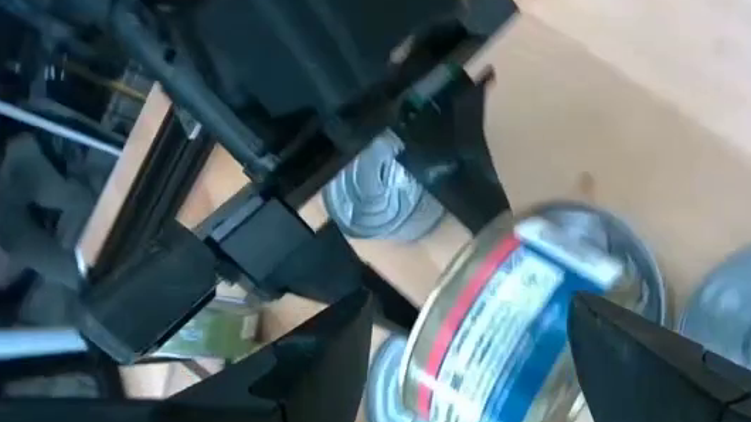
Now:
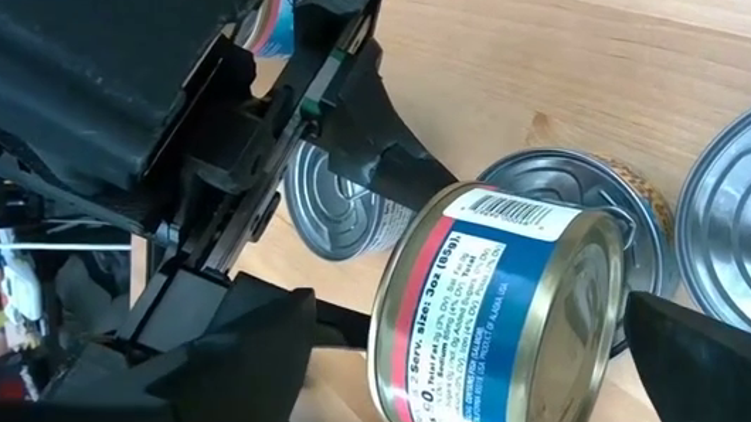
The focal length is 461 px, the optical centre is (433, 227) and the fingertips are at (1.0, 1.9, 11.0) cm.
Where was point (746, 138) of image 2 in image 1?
out of view
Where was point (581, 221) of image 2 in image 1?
[625, 275]
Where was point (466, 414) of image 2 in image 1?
[487, 410]
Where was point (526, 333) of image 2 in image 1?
[557, 365]
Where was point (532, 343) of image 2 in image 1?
[557, 375]
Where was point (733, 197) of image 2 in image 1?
[737, 303]
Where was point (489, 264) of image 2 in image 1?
[547, 283]
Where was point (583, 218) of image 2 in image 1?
[626, 273]
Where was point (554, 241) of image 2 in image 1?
[604, 284]
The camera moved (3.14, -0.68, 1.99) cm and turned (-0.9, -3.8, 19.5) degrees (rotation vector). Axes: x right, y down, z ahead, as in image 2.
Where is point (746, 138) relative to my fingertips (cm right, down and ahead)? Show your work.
In image 1: out of view, so can't triangulate
Depth ≈ 12.7 cm
Right of the camera = (x − centre x) × depth ÷ focal length = (746 − 433) × 12.7 ÷ 461 = 8.6 cm
Down from the camera = (y − centre y) × depth ÷ focal length = (138 − 227) × 12.7 ÷ 461 = -2.5 cm
From the fingertips = (right, down, depth) − fingertips = (8.6, -2.5, 12.7) − (1.0, 1.9, 11.0) = (7.6, -4.4, 1.7) cm
Between the fingers? no
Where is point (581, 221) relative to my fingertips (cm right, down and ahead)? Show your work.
In image 1: (625, 275)
Lens distortion: small
Without the rotation = (625, 275) rotated by (0.9, 3.8, -19.5) degrees = (665, 195)
Shift in x = 665 − 581 = 84 px
Pixels from centre = 665 − 433 = 232 px
Depth = (focal length × move right − pixels from centre × move ahead) ÷ shift = (461 × 3.14 − 232 × 1.99) ÷ 84 = (1447.54 − 461.68) ÷ 84 = 985.86 ÷ 84 = 11.7 cm
Right of the camera = (x − centre x) × depth ÷ focal length = (581 − 433) × 11.7 ÷ 461 = 3.8 cm
Down from the camera = (y − centre y) × depth ÷ focal length = (221 − 227) × 11.7 ÷ 461 = -0.2 cm
From the fingertips = (right, down, depth) − fingertips = (3.8, -0.2, 11.7) − (1.0, 1.9, 11.0) = (2.8, -2.1, 0.7) cm
Between the fingers? no
